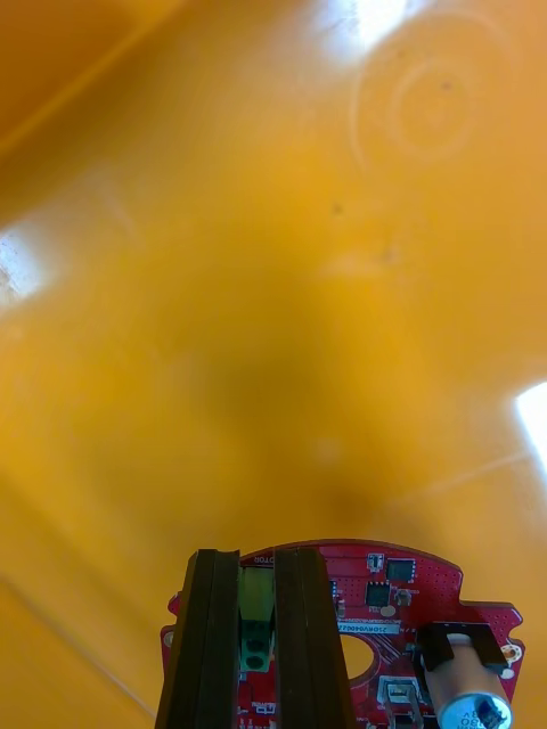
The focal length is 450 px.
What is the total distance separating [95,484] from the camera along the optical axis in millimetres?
154

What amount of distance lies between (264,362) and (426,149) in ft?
0.22

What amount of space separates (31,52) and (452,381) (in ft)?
0.43

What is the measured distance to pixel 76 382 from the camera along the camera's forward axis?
0.451 ft

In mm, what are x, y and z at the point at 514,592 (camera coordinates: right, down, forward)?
(90, 86, 158)

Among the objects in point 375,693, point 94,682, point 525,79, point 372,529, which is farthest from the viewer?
point 94,682

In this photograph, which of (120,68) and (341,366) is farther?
(341,366)

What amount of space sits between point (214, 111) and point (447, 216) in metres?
0.06

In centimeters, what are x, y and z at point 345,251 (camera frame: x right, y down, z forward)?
(2.1, -2.6, 11.4)

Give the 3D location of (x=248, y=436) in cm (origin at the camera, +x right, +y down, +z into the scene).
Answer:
(-0.4, 2.6, 14.0)

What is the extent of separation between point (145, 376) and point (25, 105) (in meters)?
0.07

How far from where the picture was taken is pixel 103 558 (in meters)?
0.17

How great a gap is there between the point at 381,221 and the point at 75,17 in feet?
0.27

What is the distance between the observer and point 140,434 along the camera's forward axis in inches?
5.64

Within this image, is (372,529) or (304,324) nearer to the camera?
(304,324)

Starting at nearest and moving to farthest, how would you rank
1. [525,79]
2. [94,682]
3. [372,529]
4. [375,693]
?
[525,79], [375,693], [372,529], [94,682]

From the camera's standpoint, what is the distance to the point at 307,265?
11.7 cm

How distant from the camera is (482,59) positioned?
95 mm

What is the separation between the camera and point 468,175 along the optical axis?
105 millimetres

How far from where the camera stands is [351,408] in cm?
13.3

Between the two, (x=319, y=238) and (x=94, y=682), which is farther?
(x=94, y=682)

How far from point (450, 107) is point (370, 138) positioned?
1.8 cm

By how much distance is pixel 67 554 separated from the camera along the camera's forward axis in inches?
6.66
